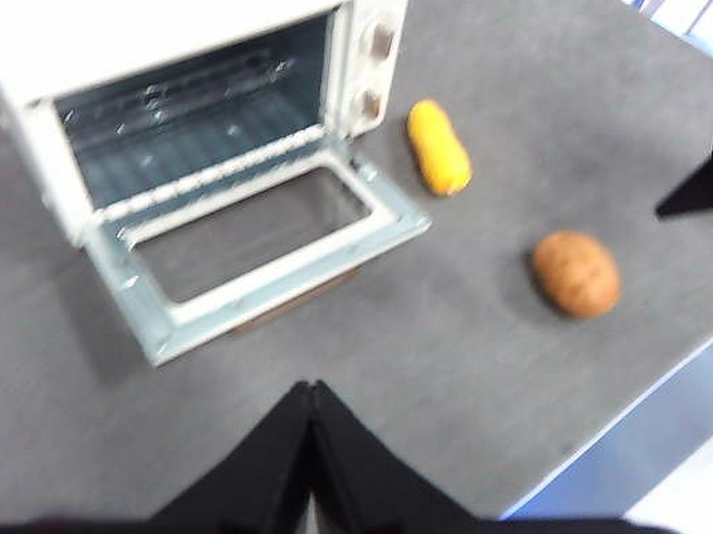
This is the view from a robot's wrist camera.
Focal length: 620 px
- Which way is the oven at <177, 33> from the fingertips, left or right, and how far?
A. right 4.1 inches B. left 4.1 inches
- B. left 4.1 inches
- From the tips of the fingers, how far forward along the approach axis is the oven at <177, 33>?
A. 16.2 inches B. 32.2 inches C. 22.9 inches
- A. 16.2 inches
- Vertical offset of the oven at <177, 33> w.r.t. gripper axis, end-effector frame.
A. down 3.1 inches B. up 3.1 inches
- B. up 3.1 inches
